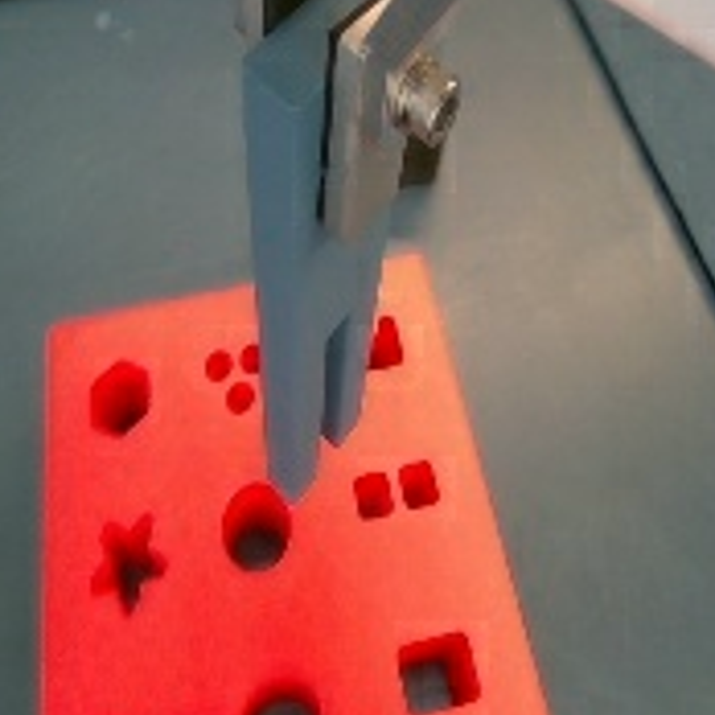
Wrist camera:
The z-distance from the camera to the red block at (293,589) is 0.319 metres.
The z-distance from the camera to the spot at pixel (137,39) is 0.522 metres.
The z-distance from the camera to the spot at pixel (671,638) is 0.383 metres.
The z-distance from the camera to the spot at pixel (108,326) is 0.361 metres.
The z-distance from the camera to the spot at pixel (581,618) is 0.381 metres.
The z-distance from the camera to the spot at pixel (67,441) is 0.332 metres.
